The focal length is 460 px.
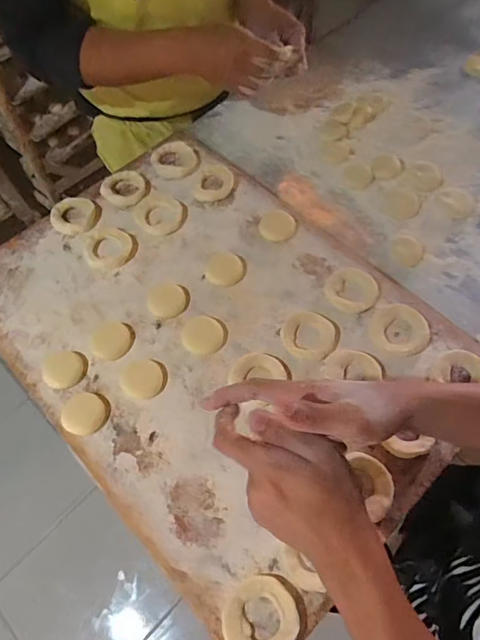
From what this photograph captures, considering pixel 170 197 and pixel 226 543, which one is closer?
pixel 226 543

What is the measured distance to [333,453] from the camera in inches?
13.39

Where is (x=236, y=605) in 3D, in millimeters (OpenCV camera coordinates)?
(-3, 271, 435)

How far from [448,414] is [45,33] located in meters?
0.75

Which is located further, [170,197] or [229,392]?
[170,197]

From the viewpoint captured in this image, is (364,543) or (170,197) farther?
(170,197)

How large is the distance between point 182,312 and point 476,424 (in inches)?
14.13

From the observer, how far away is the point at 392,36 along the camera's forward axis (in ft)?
3.77

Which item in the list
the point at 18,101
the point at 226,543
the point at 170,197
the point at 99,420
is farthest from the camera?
the point at 18,101

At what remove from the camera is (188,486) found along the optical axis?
1.609ft

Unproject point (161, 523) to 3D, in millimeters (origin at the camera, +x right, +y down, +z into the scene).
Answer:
(-82, 211, 473)

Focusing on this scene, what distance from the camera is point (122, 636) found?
1.23 meters

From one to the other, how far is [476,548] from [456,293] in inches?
13.00

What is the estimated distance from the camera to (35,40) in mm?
694

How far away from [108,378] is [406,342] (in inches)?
14.34

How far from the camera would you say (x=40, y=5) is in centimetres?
64.8

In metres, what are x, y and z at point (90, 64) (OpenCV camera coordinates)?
(-0.222, -0.378, 0.679)

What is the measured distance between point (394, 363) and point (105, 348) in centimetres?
35.2

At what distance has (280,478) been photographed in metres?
0.33

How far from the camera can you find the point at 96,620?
124.8cm

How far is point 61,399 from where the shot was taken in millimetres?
540

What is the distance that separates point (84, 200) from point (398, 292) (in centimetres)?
46.7

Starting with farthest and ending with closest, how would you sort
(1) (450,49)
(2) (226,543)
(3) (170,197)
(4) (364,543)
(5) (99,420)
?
1. (1) (450,49)
2. (3) (170,197)
3. (5) (99,420)
4. (2) (226,543)
5. (4) (364,543)
